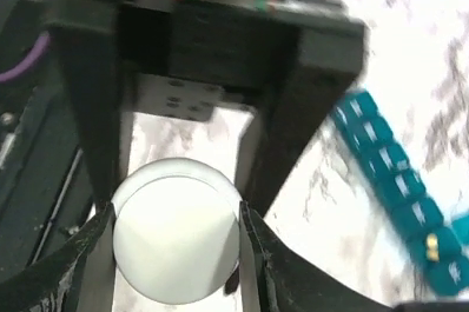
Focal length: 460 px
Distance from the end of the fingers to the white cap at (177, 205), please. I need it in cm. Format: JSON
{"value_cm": 1.1}

